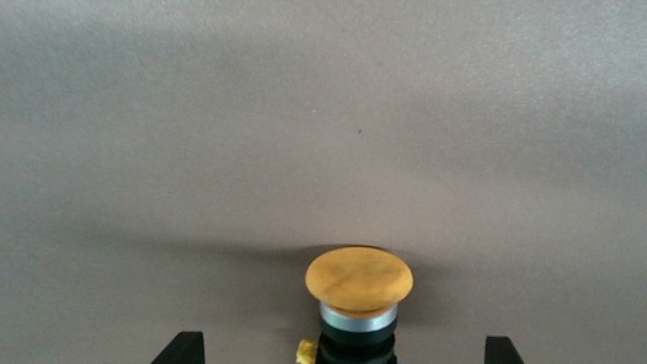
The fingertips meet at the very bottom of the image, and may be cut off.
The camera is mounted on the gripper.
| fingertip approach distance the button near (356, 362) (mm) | 9 |
